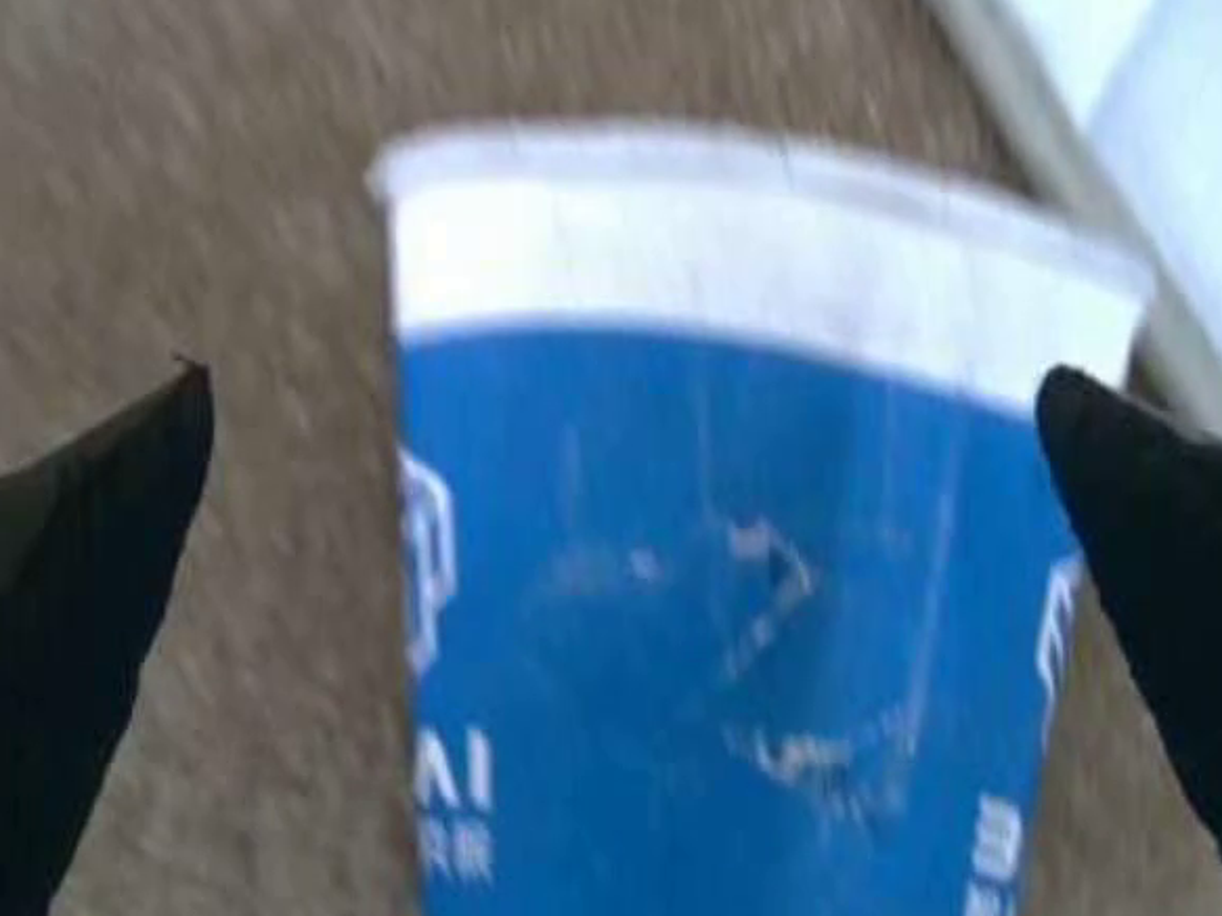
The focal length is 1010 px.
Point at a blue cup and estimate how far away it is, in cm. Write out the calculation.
Pixel: (715, 665)
Edge pixels: (405, 598), (1075, 596)
Span in pixels = sqrt((1075 - 405)^2 + (598 - 596)^2) = 670 px
Real span: about 10.0 cm
Depth = focal length * real span / span in pixels = 1010 * 10.0 / 670 = 15.1 cm
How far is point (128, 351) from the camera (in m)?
0.156
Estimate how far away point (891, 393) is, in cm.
14.6
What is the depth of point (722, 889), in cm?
13.9
